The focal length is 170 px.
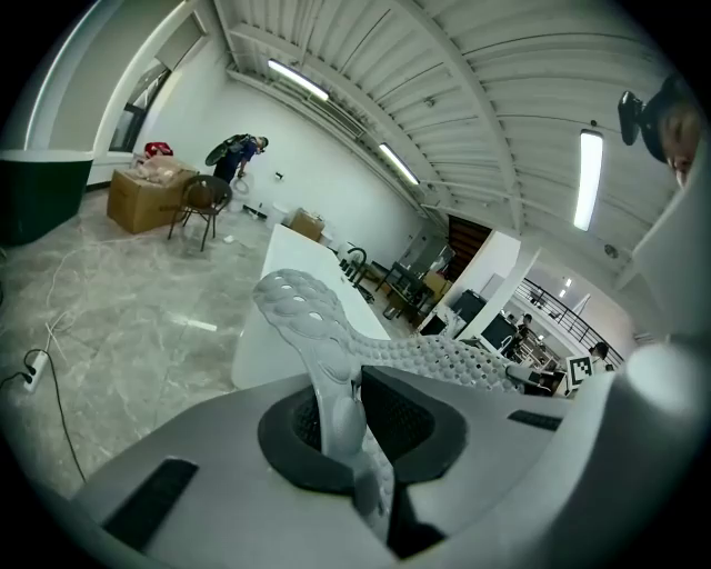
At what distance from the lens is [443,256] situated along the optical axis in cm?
383.7

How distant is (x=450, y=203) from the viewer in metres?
3.46

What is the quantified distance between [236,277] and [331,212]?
3.36 metres

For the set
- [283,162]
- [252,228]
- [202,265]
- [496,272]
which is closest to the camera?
[202,265]

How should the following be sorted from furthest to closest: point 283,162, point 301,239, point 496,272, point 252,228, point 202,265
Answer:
point 496,272, point 283,162, point 252,228, point 301,239, point 202,265

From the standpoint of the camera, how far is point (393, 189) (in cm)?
444.7

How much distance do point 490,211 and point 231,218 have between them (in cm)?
499.6

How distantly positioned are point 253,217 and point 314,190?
5.189ft

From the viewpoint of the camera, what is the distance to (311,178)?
11.670ft

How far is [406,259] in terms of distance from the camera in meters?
5.92

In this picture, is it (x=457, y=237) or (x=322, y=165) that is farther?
(x=457, y=237)

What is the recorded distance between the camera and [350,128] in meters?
2.69

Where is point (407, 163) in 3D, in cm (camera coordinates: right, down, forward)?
(115.9, -274.9, 324.1)

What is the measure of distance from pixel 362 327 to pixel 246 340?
578 mm

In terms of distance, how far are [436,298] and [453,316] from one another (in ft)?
3.13

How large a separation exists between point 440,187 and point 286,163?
11.480 feet

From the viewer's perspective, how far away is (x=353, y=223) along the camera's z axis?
15.022 ft

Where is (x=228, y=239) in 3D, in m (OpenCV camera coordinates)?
(-1.651, -0.582, 1.817)

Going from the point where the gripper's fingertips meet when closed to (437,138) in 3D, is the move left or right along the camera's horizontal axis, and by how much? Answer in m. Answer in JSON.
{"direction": "right", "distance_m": 1.264}

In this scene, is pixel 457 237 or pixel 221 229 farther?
pixel 457 237

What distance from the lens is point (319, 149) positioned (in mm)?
3248

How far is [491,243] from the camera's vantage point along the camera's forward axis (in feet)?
9.70

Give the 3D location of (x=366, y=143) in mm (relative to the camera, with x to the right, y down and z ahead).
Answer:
(246, -3517, 3454)

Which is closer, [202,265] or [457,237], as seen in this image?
[202,265]

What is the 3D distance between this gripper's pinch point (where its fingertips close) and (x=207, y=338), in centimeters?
115.6

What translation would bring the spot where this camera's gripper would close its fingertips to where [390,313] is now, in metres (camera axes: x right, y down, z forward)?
(0.608, 0.478, 2.836)

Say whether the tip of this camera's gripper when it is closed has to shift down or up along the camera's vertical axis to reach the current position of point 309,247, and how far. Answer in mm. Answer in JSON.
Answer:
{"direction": "up", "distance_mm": 435}
